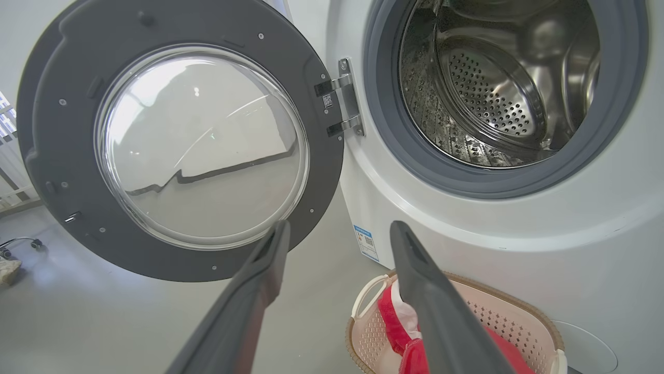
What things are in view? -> Washing machine, open round door, basket, red and white cloth, gripper fingers
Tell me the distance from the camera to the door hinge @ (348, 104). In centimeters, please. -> 44.0
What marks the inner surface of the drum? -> The metal drum is covered with many small round holes.
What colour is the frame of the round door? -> The round door's frame is dark grey.
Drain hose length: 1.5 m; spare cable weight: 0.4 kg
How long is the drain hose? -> 1.5 m
